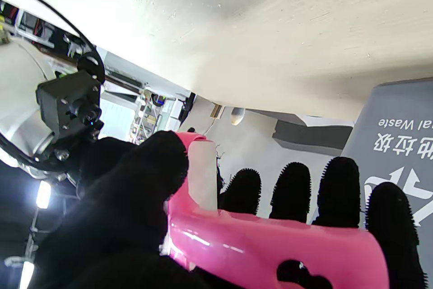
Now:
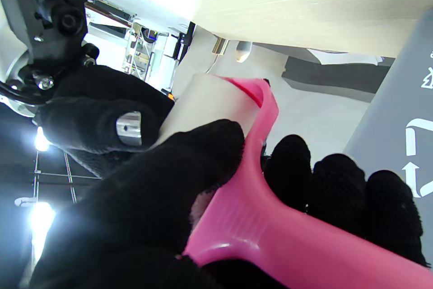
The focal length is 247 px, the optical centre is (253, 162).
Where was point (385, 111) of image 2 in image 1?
hidden
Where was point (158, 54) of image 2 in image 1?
[165, 116]
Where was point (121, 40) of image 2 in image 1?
[132, 105]
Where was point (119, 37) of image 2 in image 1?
[130, 102]
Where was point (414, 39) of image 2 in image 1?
[366, 110]
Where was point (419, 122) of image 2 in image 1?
[374, 180]
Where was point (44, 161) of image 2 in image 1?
[43, 219]
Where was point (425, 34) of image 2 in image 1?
[373, 106]
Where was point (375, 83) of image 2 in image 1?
hidden
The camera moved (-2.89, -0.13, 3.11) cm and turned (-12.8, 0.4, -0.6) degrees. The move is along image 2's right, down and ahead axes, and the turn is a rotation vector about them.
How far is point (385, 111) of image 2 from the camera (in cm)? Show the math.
In image 1: hidden, so can't triangulate
Depth by eye ≈ 26.7 cm
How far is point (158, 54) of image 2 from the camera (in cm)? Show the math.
In image 1: (165, 116)
Lens distortion: small
Without the rotation = (165, 116) rotated by (12.8, -0.4, 0.6) degrees = (158, 54)
Disparity in x = 158 - 158 = 0 px, too small to triangulate
Depth by eye ≈ 475.4 cm
